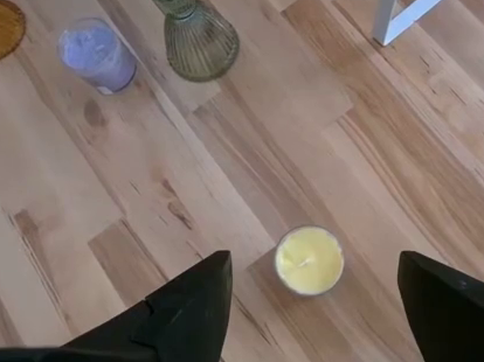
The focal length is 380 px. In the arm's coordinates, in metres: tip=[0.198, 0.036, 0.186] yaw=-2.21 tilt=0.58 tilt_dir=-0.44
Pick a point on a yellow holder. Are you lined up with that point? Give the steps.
Yellow holder: pixel (310, 260)
Going straight down, the gripper lands at: (332, 273)
Error right in the picture ≈ -0.017 m
Error up in the picture ≈ 0.009 m
Picture right, in the arm's axes = (cos(yaw), sin(yaw)) = (cos(-2.21), sin(-2.21)) = (-0.597, -0.803)
Picture up, in the arm's axes = (-sin(yaw), cos(yaw)) = (0.803, -0.597)
Move = error right · picture right + error up · picture up = -0.017 · (-0.597, -0.803) + 0.009 · (0.803, -0.597) = (0.017, 0.008) m
Target = tip + move = (0.198, 0.036) + (0.017, 0.008) = (0.215, 0.044) m
Length of the move = √(0.017² + 0.008²) = 0.019 m
Lined up (within 0.02 m)? 0.019 < 0.02, so yes
